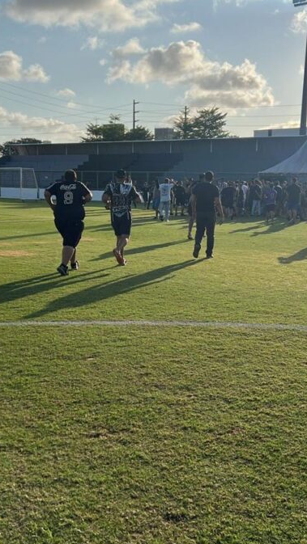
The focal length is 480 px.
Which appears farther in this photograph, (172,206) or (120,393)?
(172,206)

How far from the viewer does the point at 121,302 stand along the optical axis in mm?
7025

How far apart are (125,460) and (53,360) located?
191 cm

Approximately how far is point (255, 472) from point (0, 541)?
1458 millimetres

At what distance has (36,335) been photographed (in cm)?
559

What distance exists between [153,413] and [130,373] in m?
0.79

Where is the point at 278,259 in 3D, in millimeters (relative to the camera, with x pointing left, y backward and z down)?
(-2932, -11252, -311)

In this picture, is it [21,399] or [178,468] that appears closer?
[178,468]

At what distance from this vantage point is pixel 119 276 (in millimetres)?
8952

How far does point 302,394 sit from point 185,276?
515 centimetres

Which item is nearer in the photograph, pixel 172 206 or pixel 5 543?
pixel 5 543

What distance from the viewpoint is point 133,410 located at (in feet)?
12.4

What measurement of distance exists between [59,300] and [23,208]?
2249cm

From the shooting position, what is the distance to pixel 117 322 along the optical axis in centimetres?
609

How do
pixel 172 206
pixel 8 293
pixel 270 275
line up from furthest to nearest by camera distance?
pixel 172 206, pixel 270 275, pixel 8 293

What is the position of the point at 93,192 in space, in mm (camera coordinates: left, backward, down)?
(4953, -39934, -6607)

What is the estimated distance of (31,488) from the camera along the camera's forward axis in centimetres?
285

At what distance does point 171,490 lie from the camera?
2.82 meters

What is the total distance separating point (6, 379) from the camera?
4.33 metres

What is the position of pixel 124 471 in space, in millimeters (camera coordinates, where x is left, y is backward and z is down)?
(173, -2991, 1201)

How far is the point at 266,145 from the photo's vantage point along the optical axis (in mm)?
51283

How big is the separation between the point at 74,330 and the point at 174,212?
2149cm

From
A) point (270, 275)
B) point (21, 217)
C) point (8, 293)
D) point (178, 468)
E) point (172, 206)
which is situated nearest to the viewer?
point (178, 468)
